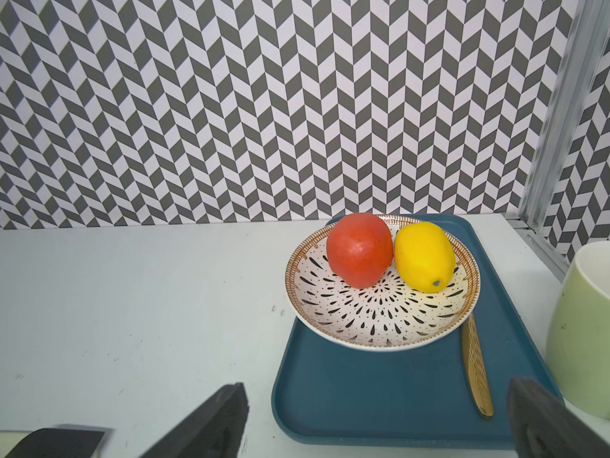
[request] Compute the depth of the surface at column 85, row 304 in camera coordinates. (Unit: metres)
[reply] ~0.350 metres.
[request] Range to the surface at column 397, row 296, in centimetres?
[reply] ~26.0 centimetres.
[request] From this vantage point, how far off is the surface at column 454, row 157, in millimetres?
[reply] ~402 millimetres.
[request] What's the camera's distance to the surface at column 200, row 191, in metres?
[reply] ~0.486 metres.
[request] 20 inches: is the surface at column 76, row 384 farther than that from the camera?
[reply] No.
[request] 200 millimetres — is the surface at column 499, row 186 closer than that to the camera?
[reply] No.
